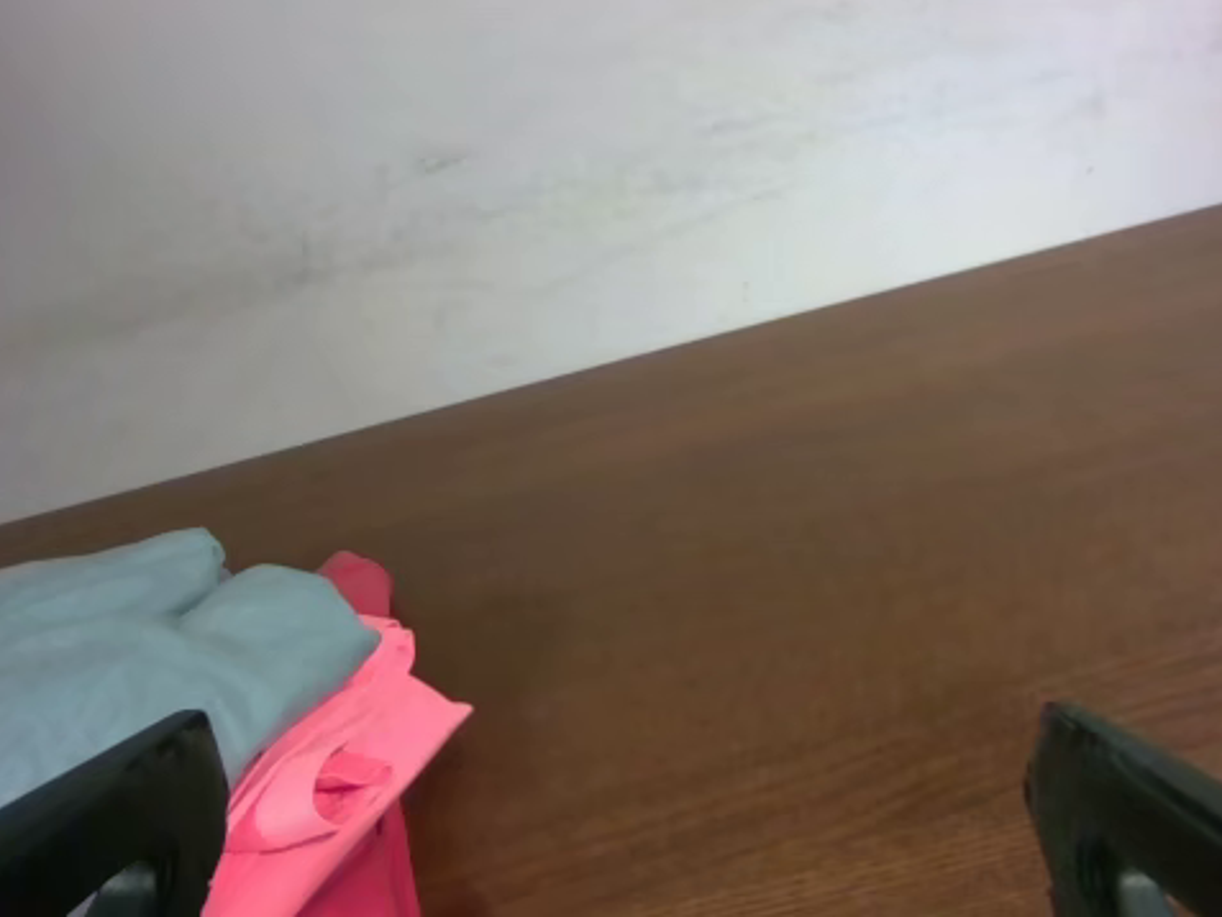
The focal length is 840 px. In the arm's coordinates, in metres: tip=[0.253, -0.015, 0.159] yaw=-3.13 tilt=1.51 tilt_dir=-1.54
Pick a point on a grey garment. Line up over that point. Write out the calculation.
Grey garment: pixel (11, 677)
Going straight down, the gripper lands: below the image
Offset right in the image ≈ -0.195 m
Offset up in the image ≈ 0.107 m
Image right, in the arm's axes = (cos(yaw), sin(yaw)) = (cos(-3.13), sin(-3.13)) = (-1.000, -0.012)
Image up, in the arm's axes = (-sin(yaw), cos(yaw)) = (0.012, -1.000)
Move = offset right × image right + offset up × image up = -0.195 × (-1.000, -0.012) + 0.107 × (0.012, -1.000) = (0.196, -0.105) m
Target = tip + move = (0.253, -0.015) + (0.196, -0.105) = (0.449, -0.120) m
Length of the move = √(0.196² + (-0.105)²) = 0.222 m
Lined up to begin with (within 0.02 m)? 0.222 ≥ 0.02, so no
